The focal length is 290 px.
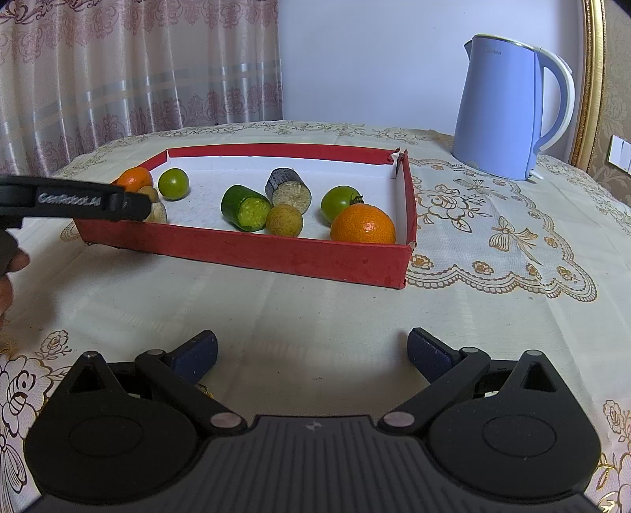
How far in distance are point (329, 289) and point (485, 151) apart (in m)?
0.375

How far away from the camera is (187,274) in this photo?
8.00 inches

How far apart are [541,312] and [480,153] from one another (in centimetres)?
32.2

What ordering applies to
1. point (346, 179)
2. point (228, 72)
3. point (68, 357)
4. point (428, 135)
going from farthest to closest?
point (228, 72), point (428, 135), point (346, 179), point (68, 357)

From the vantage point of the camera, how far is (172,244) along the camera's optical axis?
205 mm

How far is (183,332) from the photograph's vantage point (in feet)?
0.527

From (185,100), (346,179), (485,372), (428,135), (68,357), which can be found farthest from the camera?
(185,100)

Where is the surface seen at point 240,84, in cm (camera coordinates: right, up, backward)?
(-32.1, 78.2, -109.1)

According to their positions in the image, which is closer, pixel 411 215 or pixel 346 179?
pixel 411 215

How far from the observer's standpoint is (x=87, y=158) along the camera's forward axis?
0.535 m

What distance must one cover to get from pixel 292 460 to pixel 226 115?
1326 millimetres

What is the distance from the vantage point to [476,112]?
37.0 cm

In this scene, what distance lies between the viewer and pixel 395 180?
0.317 m

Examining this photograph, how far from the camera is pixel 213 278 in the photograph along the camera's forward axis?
0.654 feet

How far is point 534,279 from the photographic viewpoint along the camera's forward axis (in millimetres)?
194

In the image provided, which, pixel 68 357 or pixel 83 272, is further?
pixel 83 272

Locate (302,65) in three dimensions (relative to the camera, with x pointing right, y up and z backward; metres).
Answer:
(-0.050, 0.867, -1.083)

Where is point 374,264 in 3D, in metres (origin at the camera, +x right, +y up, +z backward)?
(0.037, 0.000, -0.180)

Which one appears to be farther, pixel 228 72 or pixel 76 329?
pixel 228 72

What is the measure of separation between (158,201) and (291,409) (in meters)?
0.262

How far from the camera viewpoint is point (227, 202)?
0.779 ft

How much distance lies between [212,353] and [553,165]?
2.511 ft

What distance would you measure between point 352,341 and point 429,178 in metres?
0.278
